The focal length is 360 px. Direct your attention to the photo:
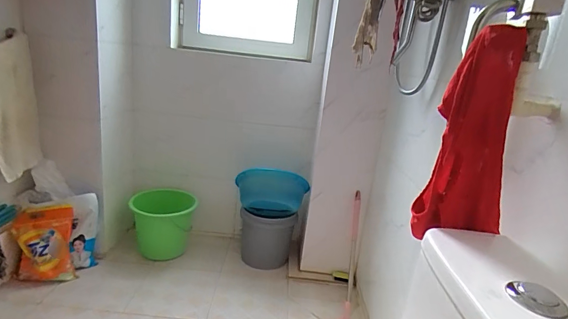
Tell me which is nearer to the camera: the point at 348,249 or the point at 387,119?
the point at 387,119

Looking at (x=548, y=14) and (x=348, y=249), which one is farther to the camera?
(x=348, y=249)

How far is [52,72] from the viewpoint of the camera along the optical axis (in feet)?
4.781

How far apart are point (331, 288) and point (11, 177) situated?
1335 mm

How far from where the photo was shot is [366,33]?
40.58 inches

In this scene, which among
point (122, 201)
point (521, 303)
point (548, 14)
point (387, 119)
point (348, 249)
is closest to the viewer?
point (521, 303)

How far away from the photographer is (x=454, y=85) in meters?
0.531

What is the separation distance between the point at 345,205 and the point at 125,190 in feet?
3.767

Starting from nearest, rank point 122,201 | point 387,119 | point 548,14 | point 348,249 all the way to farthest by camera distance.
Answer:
point 548,14 < point 387,119 < point 348,249 < point 122,201

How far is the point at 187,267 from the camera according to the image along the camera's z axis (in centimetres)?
170.1

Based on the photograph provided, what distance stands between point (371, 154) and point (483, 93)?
1.164 metres

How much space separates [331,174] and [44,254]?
1.338 m

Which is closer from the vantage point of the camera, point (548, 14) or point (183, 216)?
point (548, 14)

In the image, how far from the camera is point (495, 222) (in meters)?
0.557

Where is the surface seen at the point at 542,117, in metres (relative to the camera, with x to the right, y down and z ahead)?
(0.390, -0.064, 0.537)

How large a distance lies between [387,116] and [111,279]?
4.365 feet

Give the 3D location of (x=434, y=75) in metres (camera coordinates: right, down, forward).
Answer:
(0.395, -0.222, 0.939)

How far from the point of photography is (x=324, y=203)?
158.1cm

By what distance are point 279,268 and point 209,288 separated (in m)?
0.334

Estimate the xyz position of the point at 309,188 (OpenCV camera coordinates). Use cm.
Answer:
(11.6, 13.5, 163.5)

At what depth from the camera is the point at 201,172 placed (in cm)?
187.3

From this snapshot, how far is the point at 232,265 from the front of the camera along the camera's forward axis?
1705 mm

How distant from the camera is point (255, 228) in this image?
1.651 m
